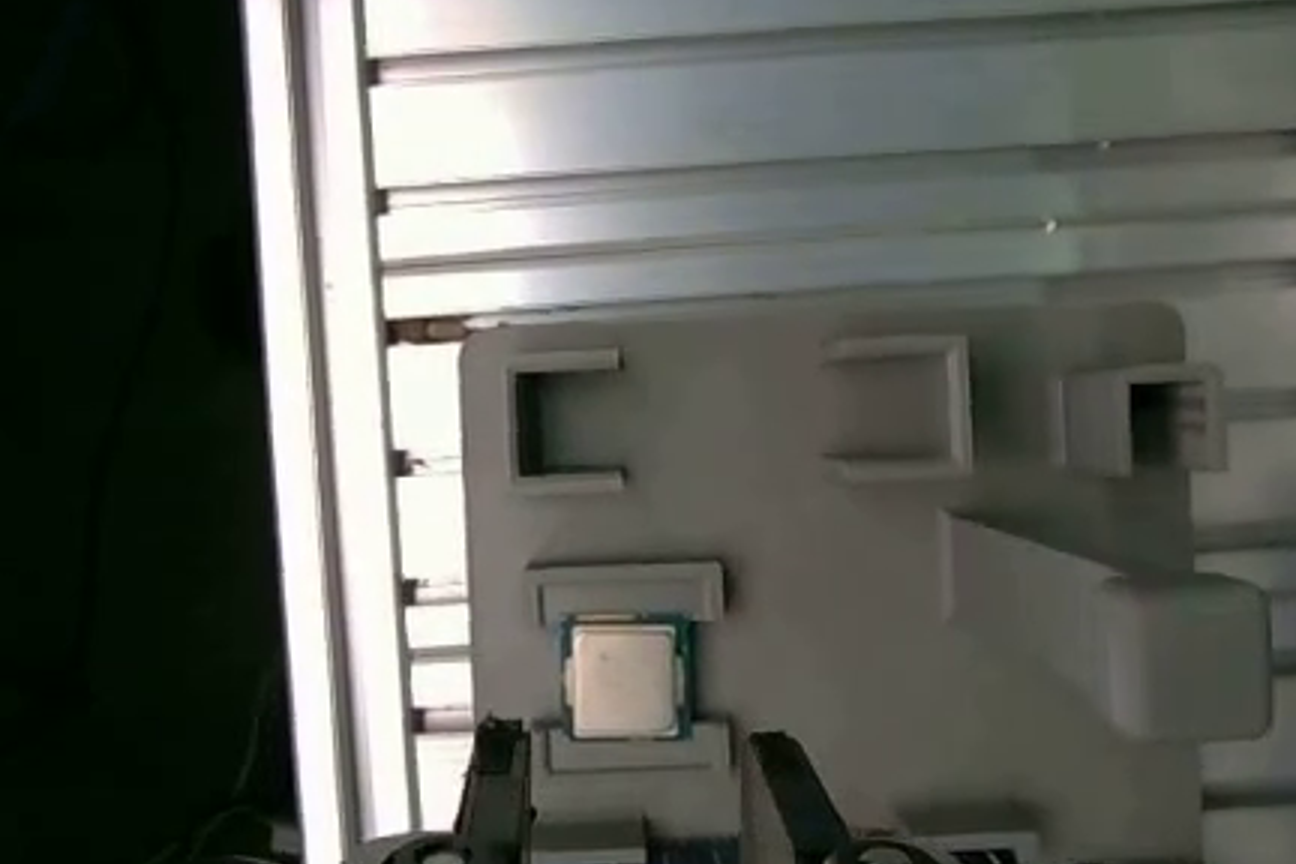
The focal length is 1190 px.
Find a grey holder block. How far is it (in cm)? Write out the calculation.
Pixel: (1129, 418)
Edge pixels: (1057, 425), (1225, 414)
Apparent size = √((1225 − 1057)² + (425 − 414)²) = 168 px
Physical size ≈ 4.6 cm
Distance from the camera = focal length × physical size ÷ apparent size = 1190 × 4.6 ÷ 168 = 32.6 cm
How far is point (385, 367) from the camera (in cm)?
36.6
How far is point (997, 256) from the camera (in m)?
0.36
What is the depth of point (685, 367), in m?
0.36
